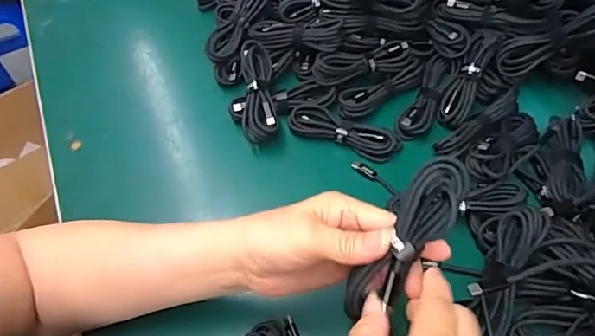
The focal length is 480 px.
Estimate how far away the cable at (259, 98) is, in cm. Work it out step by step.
Endpoints: (257, 42), (259, 144)
Real size ≈ 10.7 cm
Size in the image = √((259 - 257)² + (144 - 42)²) = 102 px
Distance from the camera = focal length × real size / size in the image = 480 × 10.7 / 102 = 50.4 cm
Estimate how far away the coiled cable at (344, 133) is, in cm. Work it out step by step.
Endpoints: (290, 113), (399, 150)
Real size ≈ 11.8 cm
Size in the image = √((399 - 290)² + (150 - 113)²) = 115 px
Distance from the camera = focal length × real size / size in the image = 480 × 11.8 / 115 = 49.3 cm
